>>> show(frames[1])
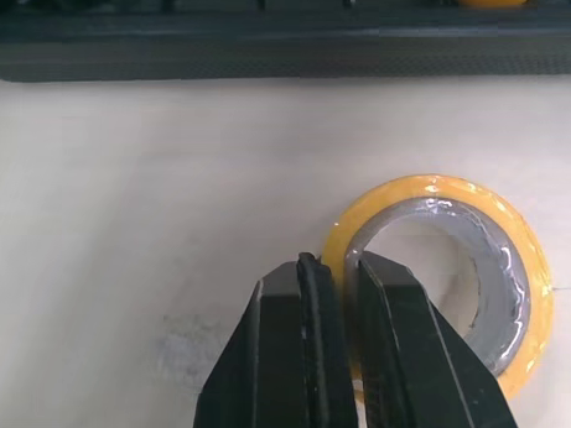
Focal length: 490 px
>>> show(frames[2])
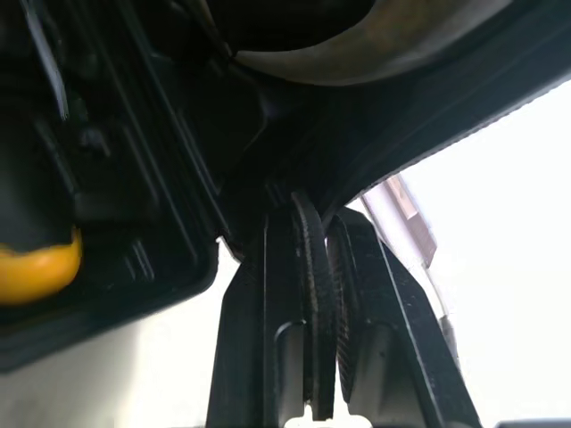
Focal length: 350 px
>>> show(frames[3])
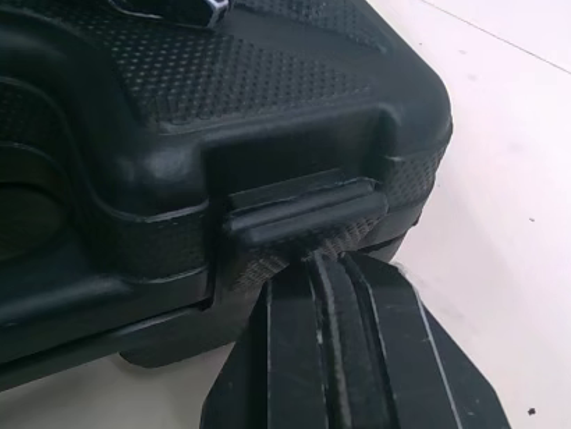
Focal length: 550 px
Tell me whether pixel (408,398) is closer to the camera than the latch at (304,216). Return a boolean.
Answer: True
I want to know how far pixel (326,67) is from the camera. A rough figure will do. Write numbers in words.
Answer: One hundred three millimetres.
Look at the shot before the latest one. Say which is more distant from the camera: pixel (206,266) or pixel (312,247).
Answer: Pixel (206,266).
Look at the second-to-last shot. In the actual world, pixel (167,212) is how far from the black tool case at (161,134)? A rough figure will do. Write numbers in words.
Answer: Twenty-six millimetres.
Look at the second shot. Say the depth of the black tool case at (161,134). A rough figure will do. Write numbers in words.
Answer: One hundred eighteen millimetres.
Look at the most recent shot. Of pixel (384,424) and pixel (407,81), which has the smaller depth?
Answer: Pixel (384,424).
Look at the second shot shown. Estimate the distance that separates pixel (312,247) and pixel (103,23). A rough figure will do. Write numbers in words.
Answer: One hundred seven millimetres.
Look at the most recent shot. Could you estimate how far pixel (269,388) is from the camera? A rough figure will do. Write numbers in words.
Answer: Sixty-one millimetres.
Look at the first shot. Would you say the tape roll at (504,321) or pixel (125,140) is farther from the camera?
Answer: Pixel (125,140).
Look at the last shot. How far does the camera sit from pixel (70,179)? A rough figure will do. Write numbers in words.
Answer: Ninety millimetres.
